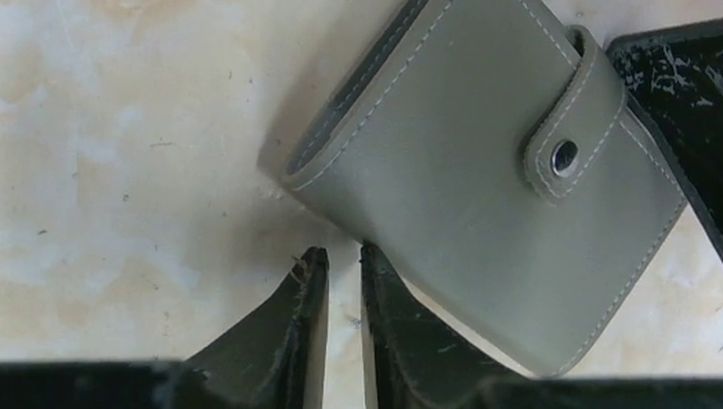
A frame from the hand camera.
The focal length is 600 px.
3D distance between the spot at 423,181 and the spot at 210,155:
51 millimeters
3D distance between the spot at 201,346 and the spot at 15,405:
117 millimeters
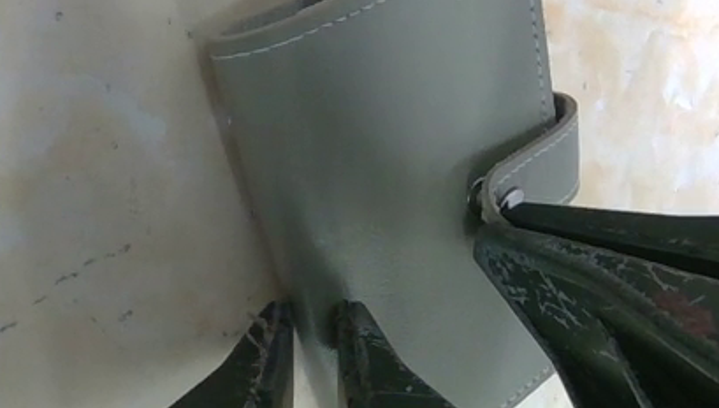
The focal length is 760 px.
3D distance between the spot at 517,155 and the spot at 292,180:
53 millimeters
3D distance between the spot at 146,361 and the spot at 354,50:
68 millimeters
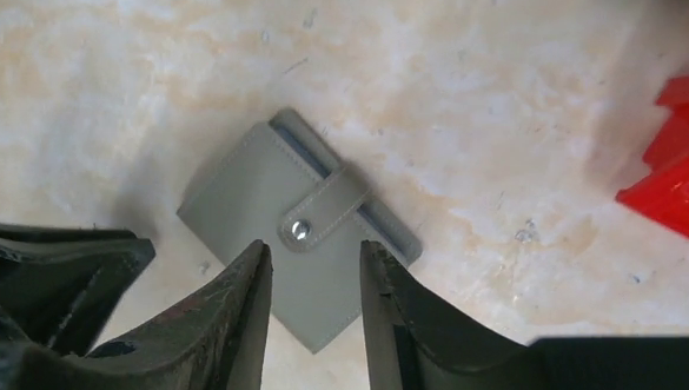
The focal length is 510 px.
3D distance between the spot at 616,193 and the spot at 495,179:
59 millimeters
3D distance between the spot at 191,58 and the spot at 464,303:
194 millimeters
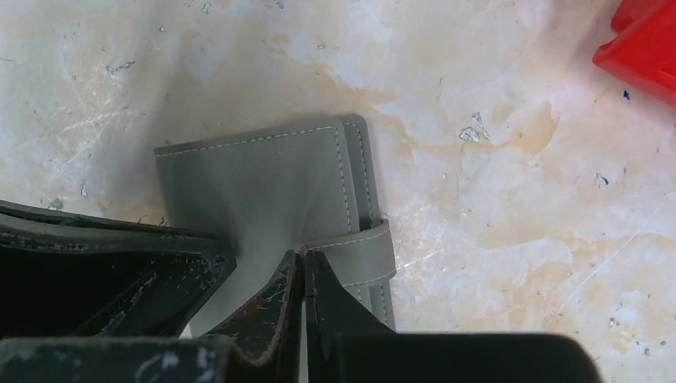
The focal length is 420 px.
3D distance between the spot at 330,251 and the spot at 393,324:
48 millimeters
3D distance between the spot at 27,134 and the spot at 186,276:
94 millimeters
